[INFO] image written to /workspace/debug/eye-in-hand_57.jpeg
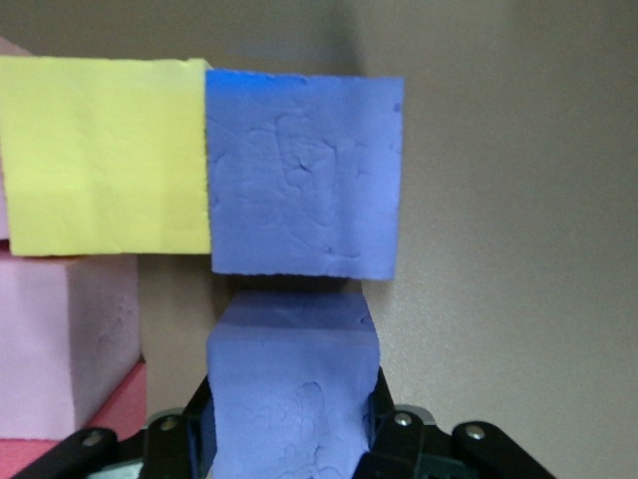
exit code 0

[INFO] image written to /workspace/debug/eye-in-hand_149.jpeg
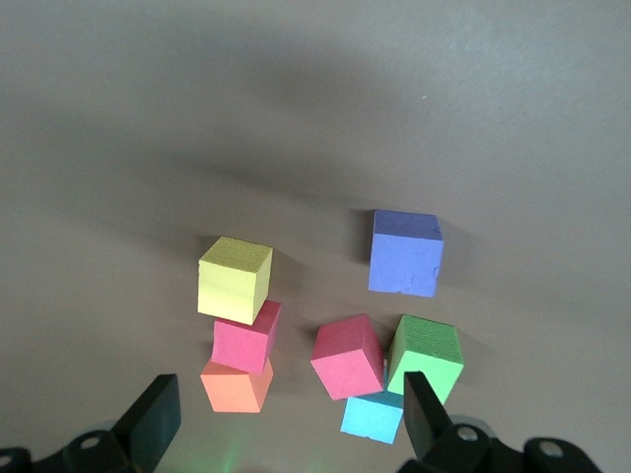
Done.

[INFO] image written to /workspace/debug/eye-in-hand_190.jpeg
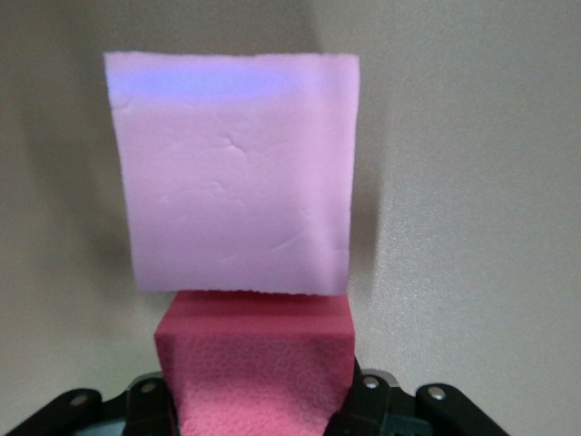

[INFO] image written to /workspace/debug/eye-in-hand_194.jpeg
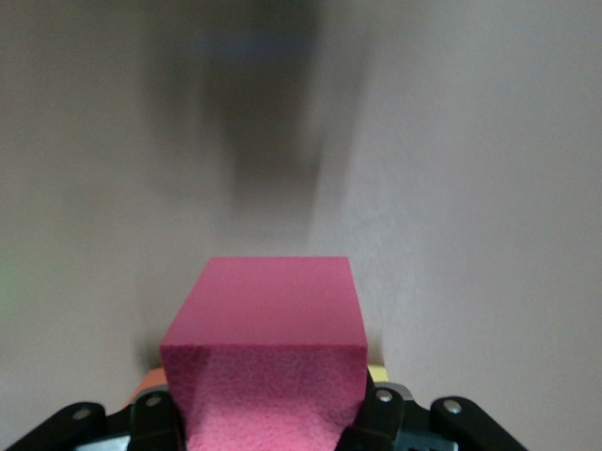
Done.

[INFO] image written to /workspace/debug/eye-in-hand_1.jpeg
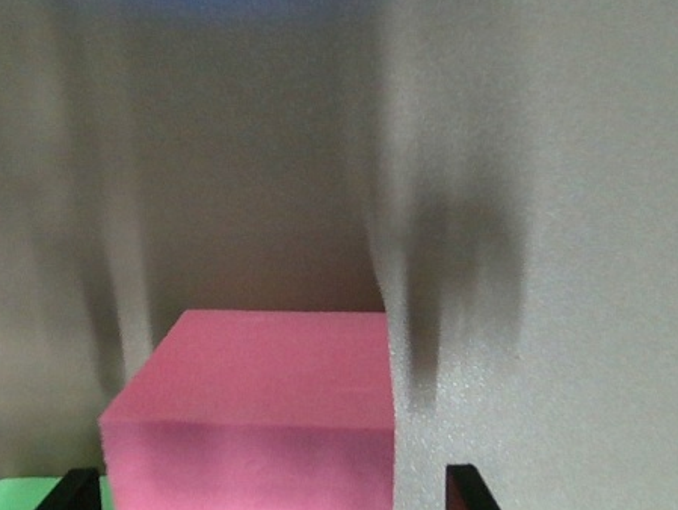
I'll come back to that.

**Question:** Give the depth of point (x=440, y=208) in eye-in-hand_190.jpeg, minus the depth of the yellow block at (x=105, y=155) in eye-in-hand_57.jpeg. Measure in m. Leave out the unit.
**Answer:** 0.036

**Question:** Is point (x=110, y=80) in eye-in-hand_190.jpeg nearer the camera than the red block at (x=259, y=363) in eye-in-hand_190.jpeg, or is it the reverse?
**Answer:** point (x=110, y=80) in eye-in-hand_190.jpeg

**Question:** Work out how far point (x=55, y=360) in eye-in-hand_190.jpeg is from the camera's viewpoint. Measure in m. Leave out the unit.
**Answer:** 0.185

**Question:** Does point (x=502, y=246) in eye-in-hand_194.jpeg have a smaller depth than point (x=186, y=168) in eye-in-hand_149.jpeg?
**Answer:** Yes.

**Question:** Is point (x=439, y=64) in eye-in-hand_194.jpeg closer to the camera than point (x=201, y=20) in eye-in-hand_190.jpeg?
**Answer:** No.

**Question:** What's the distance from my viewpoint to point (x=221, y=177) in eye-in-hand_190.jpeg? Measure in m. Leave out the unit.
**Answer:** 0.089

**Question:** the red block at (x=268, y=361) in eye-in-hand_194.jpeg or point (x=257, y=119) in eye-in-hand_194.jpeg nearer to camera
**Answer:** red block at (x=268, y=361) in eye-in-hand_194.jpeg

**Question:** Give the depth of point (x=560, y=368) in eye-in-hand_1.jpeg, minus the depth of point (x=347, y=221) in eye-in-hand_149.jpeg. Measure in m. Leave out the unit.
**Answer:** -0.213

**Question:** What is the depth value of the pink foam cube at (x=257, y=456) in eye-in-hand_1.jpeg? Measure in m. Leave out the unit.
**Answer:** 0.115

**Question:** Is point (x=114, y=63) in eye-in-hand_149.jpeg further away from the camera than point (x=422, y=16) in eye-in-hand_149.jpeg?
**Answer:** Yes.

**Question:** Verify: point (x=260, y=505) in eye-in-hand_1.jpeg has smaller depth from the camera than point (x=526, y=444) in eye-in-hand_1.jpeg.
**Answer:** Yes.

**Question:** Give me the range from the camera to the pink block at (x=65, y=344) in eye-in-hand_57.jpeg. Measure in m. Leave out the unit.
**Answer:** 0.125

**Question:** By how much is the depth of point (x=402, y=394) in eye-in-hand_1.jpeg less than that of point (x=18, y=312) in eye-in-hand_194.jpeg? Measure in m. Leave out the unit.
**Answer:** 0.130

